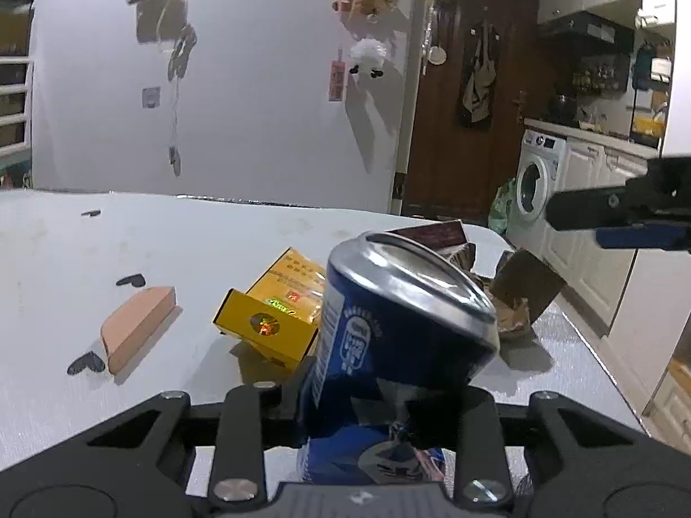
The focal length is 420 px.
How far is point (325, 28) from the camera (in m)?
0.914
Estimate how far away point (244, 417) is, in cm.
8.5
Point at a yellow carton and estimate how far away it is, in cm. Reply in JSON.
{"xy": [277, 314], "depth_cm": 22.8}
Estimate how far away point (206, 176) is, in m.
1.069
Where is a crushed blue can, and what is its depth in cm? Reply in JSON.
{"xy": [406, 324], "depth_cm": 9.5}
